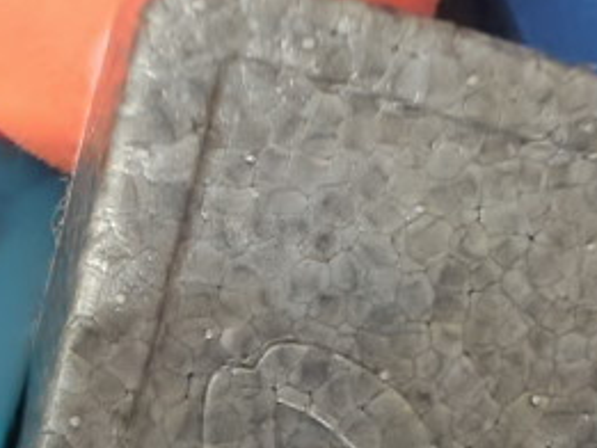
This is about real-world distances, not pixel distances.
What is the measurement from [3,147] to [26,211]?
1.3 cm

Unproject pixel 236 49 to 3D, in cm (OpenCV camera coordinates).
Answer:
(-0.5, -1.4, 9.5)

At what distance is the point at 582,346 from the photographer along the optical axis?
0.105 meters

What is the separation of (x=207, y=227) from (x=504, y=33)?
5.1 cm

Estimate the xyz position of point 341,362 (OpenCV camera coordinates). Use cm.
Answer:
(0.4, 1.2, 10.2)

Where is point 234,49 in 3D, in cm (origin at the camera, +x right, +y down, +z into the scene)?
(-0.5, -1.4, 9.5)

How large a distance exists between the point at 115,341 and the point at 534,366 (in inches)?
1.49

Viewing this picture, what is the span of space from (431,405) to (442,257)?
14mm

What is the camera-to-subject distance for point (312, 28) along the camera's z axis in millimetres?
96

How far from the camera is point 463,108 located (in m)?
0.099

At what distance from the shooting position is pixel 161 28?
0.094 meters

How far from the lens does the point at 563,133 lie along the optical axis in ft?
0.332

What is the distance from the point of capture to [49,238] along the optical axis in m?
0.128

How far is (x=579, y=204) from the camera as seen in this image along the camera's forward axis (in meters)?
0.103

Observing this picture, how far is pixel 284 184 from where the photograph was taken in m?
0.098

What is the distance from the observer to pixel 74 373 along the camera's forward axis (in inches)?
3.83
